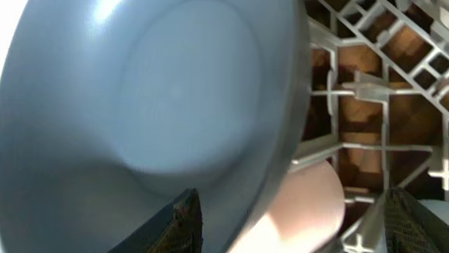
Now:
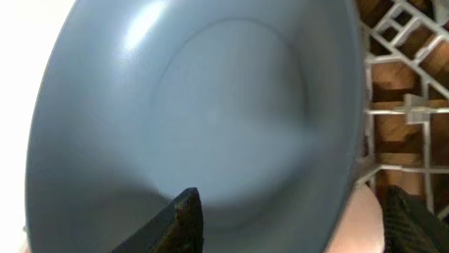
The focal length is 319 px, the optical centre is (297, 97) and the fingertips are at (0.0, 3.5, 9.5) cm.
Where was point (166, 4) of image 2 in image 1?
out of view
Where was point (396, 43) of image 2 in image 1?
[360, 27]
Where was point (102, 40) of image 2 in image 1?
[69, 16]
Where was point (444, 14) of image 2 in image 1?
out of view
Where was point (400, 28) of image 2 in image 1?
[364, 13]
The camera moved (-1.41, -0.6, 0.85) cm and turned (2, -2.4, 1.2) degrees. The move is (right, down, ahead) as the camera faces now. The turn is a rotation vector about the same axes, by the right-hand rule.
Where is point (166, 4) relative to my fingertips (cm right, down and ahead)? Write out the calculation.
Match in image 1: out of view, so can't triangulate
Estimated depth ≈ 21.5 cm
Right of the camera = (x - centre x) * depth / focal length = (166 - 297) * 21.5 / 319 = -8.8 cm
Down from the camera = (y - centre y) * depth / focal length = (4 - 97) * 21.5 / 319 = -6.3 cm
Offset = (right, down, depth) - fingertips = (-8.8, -6.3, 21.5) - (0.0, 3.5, 9.5) = (-8.8, -9.8, 12.0) cm
If I closed now, would that point be between the fingertips? no
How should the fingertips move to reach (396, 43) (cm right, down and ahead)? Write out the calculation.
Match in image 1: (360, 27)
Lens distortion: small
Without the rotation = (360, 27) rotated by (-2, 2.4, -1.2) degrees = (372, 37)
Disparity in x = 372 - 396 = -24 px
Pixels from centre = 372 - 297 = 75 px
Depth = (focal length * move right - pixels from centre * move ahead) / disparity = (319 * (-1.41) - 75 * 0.85) / (-24) = (-449.79 - 63.75) / (-24) = -513.54 / (-24) = 21.4 cm
Right of the camera = (x - centre x) * depth / focal length = (396 - 297) * 21.4 / 319 = 6.6 cm
Down from the camera = (y - centre y) * depth / focal length = (43 - 97) * 21.4 / 319 = -3.6 cm
Offset = (right, down, depth) - fingertips = (6.6, -3.6, 21.4) - (0.0, 3.5, 9.5) = (6.6, -7.1, 11.9) cm
If I closed now, would that point be between the fingertips? no
